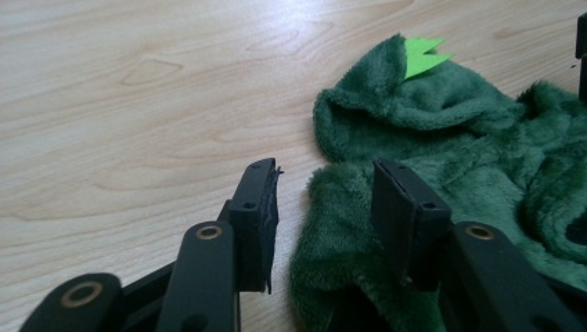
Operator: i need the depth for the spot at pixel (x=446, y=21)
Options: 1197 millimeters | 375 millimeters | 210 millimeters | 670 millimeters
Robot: 210 millimeters
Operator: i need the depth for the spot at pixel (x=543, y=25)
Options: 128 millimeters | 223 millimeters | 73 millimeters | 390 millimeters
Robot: 223 millimeters
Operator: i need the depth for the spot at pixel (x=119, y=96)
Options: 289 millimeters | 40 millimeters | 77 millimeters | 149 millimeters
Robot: 149 millimeters
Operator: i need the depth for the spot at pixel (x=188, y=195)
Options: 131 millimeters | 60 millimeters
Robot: 131 millimeters
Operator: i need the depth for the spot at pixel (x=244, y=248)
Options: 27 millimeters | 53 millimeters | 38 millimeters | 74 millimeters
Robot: 74 millimeters
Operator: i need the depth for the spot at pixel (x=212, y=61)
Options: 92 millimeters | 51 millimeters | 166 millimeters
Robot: 166 millimeters
